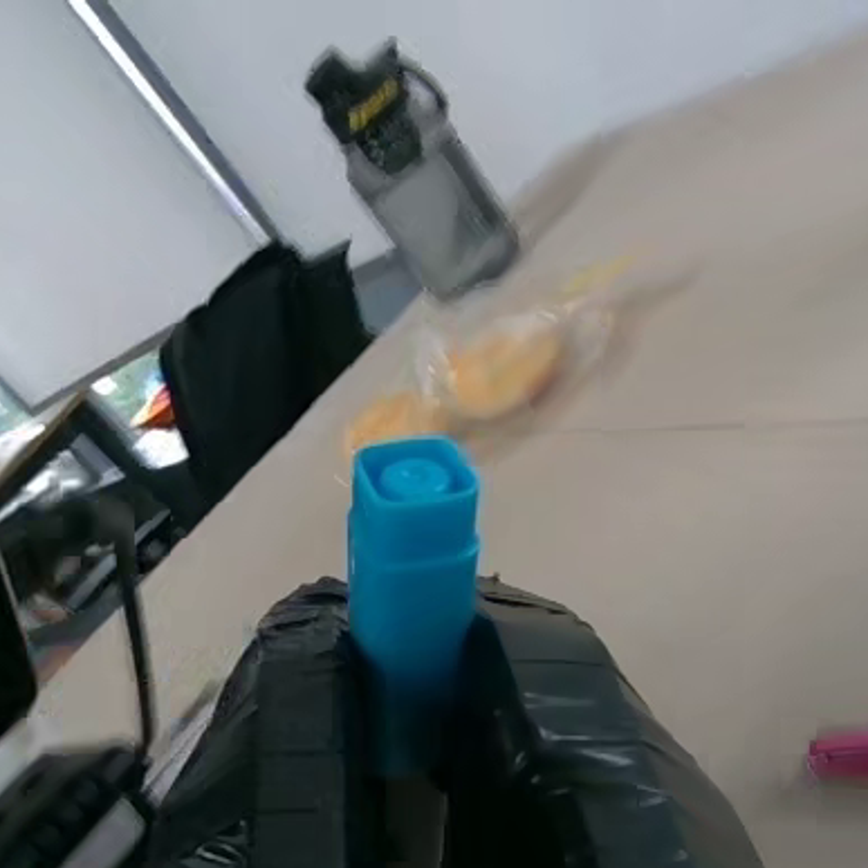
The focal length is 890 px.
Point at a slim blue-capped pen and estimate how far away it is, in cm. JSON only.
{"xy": [409, 564], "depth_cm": 7.3}
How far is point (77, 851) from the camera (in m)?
0.143
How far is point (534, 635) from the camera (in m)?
0.075
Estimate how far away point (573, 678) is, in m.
0.070
